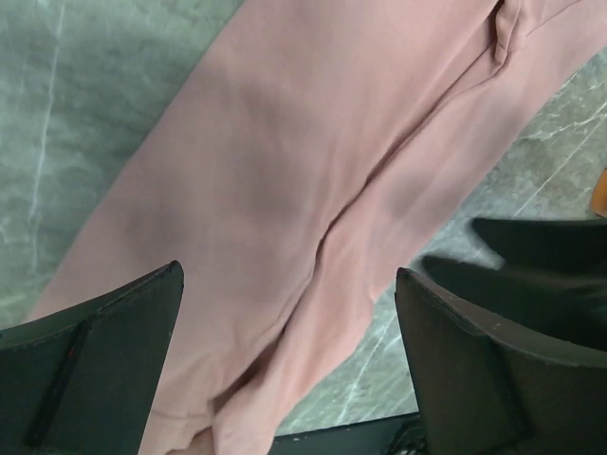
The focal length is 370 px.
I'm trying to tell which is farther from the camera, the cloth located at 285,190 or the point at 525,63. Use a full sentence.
Looking at the cloth located at 285,190 and the point at 525,63, the one further back is the point at 525,63.

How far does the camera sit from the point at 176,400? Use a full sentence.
The point at 176,400 is at a depth of 0.250 metres.

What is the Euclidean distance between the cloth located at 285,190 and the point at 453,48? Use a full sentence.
In the real scene, the cloth located at 285,190 and the point at 453,48 are separated by 0.138 metres, point to point.

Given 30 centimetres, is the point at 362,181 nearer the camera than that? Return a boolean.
true

